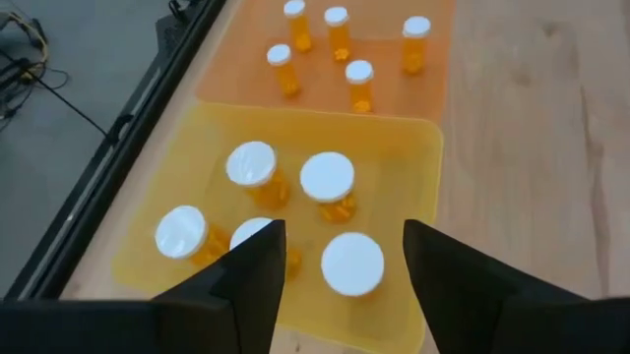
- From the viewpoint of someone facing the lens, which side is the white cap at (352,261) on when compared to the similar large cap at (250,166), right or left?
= left
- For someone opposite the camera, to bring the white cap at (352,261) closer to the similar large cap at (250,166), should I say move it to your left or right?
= right
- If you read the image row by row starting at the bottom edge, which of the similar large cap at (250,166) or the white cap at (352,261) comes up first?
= the white cap
